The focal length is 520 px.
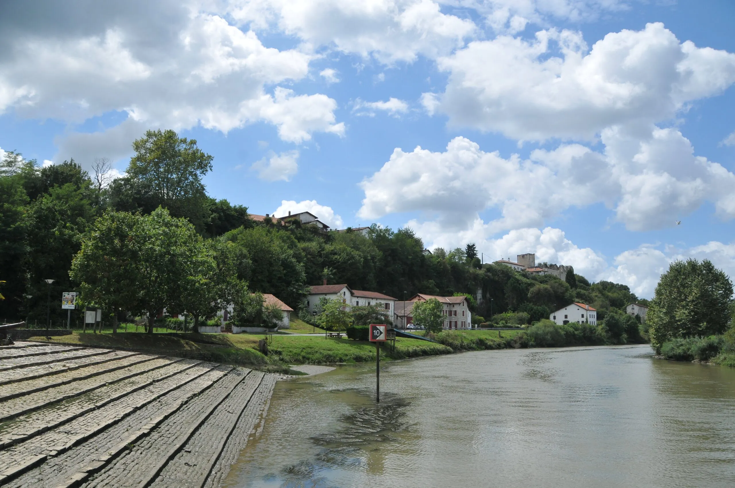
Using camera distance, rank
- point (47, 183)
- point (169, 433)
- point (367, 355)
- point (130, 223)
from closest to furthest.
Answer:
1. point (169, 433)
2. point (130, 223)
3. point (367, 355)
4. point (47, 183)

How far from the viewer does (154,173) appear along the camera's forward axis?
65125mm

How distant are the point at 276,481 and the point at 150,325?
2610 centimetres

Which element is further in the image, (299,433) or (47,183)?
(47,183)

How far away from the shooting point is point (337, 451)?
1435 centimetres

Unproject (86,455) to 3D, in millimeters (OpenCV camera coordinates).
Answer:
(-6026, 4535, 11188)

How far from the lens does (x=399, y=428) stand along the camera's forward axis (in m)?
17.7

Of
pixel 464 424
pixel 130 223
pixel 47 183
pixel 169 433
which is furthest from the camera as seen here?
pixel 47 183

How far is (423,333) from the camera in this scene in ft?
250

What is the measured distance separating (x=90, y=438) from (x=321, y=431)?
703 centimetres

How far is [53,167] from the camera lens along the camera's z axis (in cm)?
6278

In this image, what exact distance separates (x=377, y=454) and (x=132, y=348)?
784 inches

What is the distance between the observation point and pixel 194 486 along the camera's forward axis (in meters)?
10.6

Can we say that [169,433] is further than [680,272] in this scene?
No

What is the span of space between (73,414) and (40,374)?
4.75 metres

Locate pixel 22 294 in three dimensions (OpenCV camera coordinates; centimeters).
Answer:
(-2831, 416, 4284)

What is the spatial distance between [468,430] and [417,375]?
19.5 m

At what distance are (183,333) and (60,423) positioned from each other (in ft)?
88.2

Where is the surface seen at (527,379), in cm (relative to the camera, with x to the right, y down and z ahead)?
(1105, 935, 3594)

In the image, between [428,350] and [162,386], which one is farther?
[428,350]

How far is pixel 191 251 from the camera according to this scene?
35906mm

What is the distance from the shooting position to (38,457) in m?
10.3

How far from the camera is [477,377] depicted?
121ft
